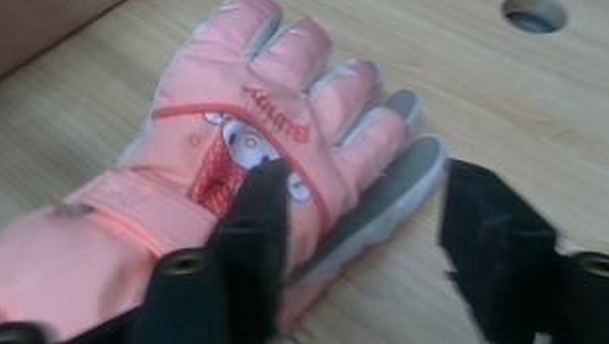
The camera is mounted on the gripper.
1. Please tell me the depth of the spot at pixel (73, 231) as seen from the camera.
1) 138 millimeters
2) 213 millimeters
1)
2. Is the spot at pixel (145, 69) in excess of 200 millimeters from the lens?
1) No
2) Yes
2)
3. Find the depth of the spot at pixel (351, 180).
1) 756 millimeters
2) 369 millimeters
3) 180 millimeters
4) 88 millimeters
3)
